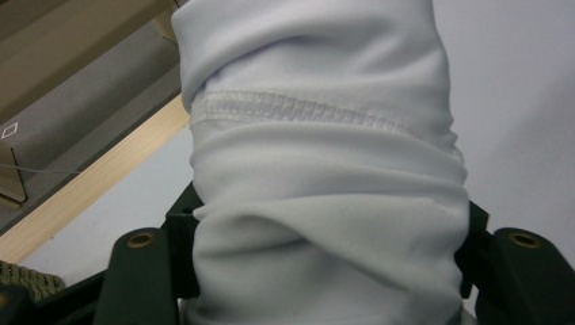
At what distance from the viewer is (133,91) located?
1.87 metres

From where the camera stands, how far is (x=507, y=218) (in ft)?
0.77

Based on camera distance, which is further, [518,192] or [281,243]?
[518,192]

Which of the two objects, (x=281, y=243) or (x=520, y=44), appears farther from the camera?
(x=520, y=44)

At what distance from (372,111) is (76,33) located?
1870 mm

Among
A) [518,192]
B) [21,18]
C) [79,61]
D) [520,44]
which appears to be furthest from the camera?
[79,61]

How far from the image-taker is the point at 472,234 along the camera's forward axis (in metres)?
0.08

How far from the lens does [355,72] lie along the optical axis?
6.5 centimetres

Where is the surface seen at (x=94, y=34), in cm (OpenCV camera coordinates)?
(-100.1, -66.5, 151.0)

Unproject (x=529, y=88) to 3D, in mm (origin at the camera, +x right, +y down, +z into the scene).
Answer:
(244, -75, 295)

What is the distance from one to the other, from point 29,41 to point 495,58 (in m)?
1.80

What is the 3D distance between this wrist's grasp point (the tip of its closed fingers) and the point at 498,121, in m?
0.26

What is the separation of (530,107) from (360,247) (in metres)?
0.32

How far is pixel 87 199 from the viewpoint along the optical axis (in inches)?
15.88

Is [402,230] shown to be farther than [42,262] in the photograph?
No

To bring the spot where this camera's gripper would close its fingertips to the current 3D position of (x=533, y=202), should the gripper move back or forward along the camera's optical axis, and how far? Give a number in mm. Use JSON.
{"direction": "forward", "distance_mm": 123}

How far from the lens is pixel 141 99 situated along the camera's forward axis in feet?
5.89

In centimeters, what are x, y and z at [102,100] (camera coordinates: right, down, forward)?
(-121.2, -40.6, 191.2)

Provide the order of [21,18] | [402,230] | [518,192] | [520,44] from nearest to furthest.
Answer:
[402,230]
[518,192]
[520,44]
[21,18]

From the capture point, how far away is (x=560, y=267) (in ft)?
0.20

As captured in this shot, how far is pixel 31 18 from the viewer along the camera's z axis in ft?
4.31

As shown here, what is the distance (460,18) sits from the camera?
1.246 feet

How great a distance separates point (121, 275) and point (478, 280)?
0.275 ft

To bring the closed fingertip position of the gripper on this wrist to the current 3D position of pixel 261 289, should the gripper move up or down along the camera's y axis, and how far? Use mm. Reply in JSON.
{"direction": "down", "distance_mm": 20}

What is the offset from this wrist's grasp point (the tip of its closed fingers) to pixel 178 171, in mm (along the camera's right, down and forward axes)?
(-142, 3, 244)

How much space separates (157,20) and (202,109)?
2.42m

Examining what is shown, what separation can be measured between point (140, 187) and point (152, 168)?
28 mm
